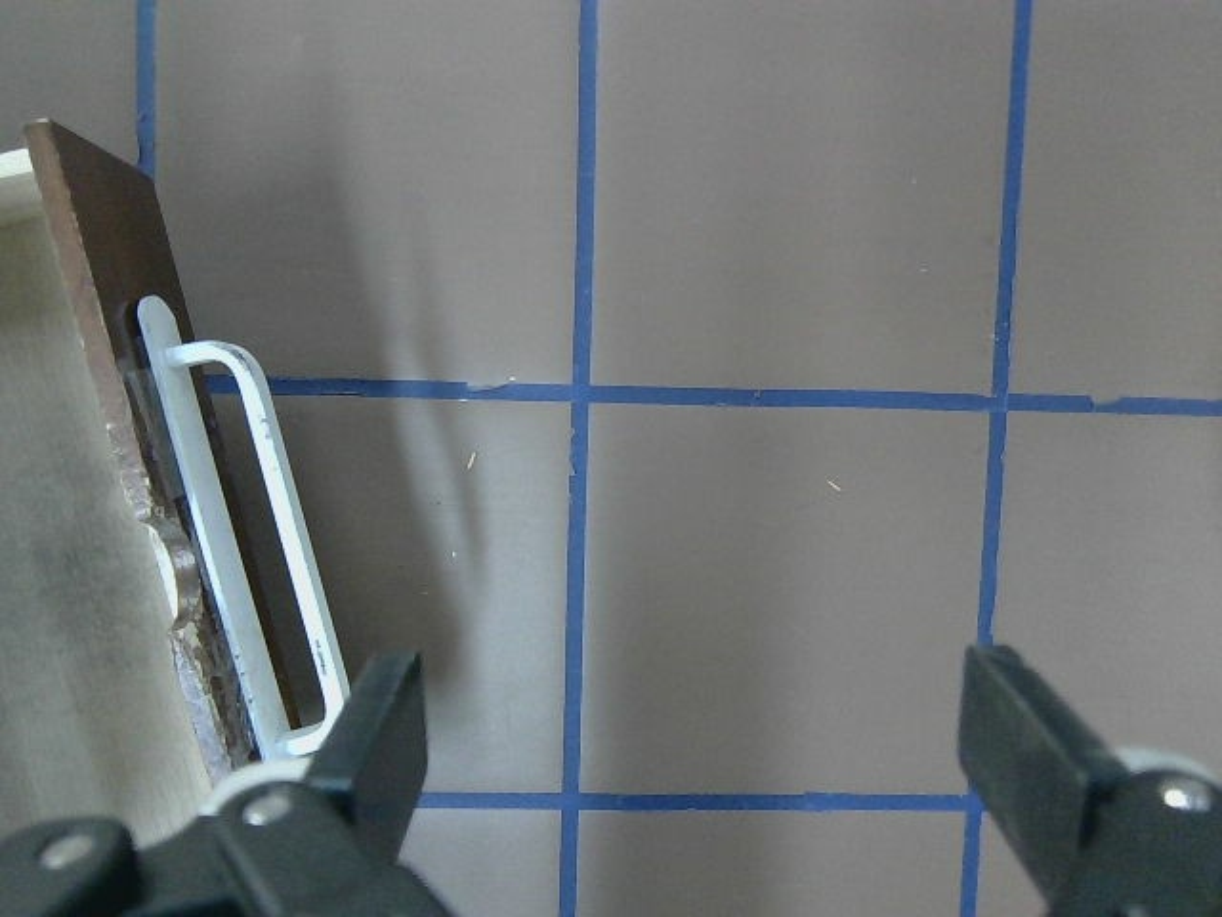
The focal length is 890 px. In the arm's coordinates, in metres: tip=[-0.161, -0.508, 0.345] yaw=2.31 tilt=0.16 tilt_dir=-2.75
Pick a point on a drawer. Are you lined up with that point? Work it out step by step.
Drawer: pixel (102, 222)
Going straight down, the gripper lands at: (629, 490)
Offset right in the image ~ -0.197 m
Offset up in the image ~ 0.118 m
Image right, in the arm's axes = (cos(yaw), sin(yaw)) = (cos(2.31), sin(2.31)) = (-0.674, 0.739)
Image up, in the arm's axes = (-sin(yaw), cos(yaw)) = (-0.739, -0.674)
Move = offset right * image right + offset up * image up = -0.197 * (-0.674, 0.739) + 0.118 * (-0.739, -0.674) = (0.046, -0.225) m
Target = tip + move = (-0.161, -0.508) + (0.046, -0.225) = (-0.115, -0.733) m
Distance to move = sqrt(0.046**2 + (-0.225)**2) = 0.230 m
Lined up (within 0.02 m)? 0.230 >= 0.02, so no
